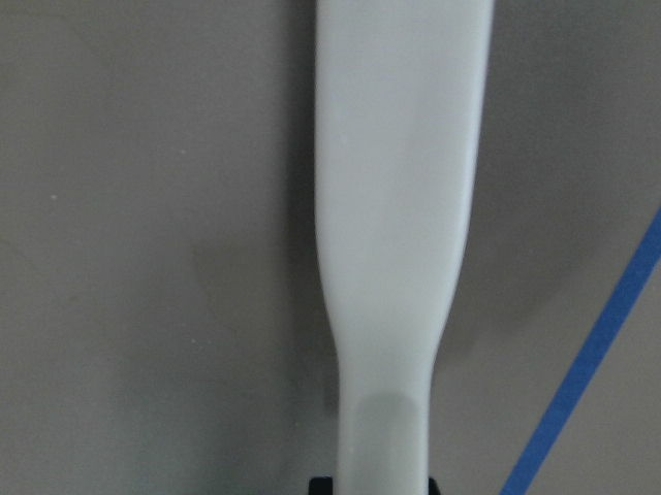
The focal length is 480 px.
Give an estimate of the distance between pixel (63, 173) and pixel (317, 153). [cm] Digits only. 9.3
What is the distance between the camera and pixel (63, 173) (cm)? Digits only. 16.4
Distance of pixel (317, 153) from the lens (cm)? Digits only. 13.5
